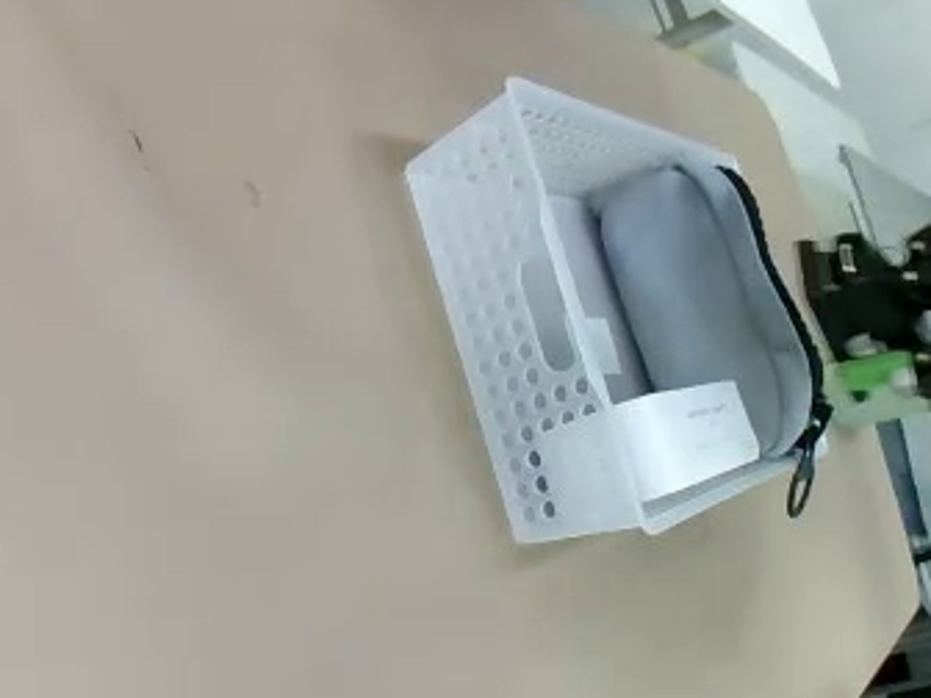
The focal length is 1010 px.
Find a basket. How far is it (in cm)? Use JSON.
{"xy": [597, 450], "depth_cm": 43.2}
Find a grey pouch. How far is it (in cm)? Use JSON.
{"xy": [707, 306], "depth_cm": 58.2}
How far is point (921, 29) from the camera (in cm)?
246.9
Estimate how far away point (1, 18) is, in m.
0.298
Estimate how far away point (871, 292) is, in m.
0.465
